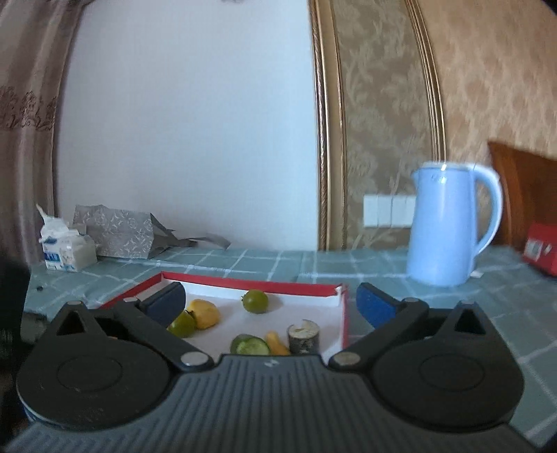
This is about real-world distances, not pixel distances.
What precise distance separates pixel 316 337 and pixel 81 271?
22.13 inches

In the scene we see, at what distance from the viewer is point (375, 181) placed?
0.710 meters

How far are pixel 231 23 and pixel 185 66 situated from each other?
9.59 inches

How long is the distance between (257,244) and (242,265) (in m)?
0.301

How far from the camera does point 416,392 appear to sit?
4.0 centimetres

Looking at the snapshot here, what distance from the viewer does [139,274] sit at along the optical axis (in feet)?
1.685

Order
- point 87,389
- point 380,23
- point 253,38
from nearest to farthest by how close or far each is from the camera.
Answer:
point 87,389 < point 380,23 < point 253,38

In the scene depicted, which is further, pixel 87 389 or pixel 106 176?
pixel 106 176

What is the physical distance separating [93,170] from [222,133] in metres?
0.639

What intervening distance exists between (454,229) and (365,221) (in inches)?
13.17

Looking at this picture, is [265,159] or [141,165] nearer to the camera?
[265,159]

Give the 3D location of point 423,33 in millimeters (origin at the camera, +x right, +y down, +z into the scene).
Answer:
(529, -646, 604)

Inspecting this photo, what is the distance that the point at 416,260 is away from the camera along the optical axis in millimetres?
459

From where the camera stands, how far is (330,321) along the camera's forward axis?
329 millimetres

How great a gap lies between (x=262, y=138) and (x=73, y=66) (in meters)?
1.167

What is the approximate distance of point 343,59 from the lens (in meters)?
0.669

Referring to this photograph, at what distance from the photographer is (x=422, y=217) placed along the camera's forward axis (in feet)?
1.489

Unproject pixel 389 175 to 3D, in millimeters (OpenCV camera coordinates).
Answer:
(349, -132, 703)

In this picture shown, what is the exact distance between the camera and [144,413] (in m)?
0.035

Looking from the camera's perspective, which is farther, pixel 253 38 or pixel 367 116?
pixel 253 38

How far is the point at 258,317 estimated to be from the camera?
34.8 cm

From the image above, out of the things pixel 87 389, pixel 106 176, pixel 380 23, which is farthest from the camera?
pixel 106 176

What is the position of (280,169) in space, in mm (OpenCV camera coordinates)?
(32, -166, 832)
